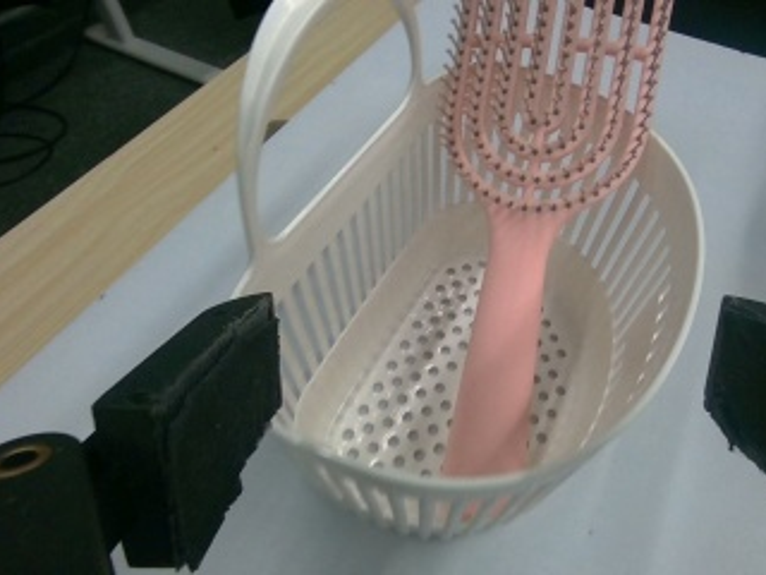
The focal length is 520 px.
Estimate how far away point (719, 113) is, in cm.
36.3
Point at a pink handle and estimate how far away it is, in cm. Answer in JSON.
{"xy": [487, 439], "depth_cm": 17.6}
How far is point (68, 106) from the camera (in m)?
1.370
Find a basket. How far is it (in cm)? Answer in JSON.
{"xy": [367, 269], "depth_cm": 20.4}
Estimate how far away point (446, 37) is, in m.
0.401
